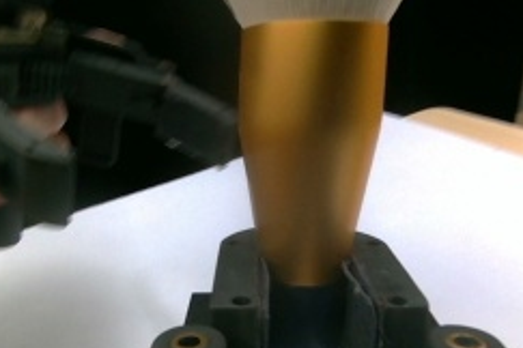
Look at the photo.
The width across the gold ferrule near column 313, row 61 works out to 2.3 centimeters.
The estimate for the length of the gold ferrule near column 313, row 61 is 4.6 centimeters.
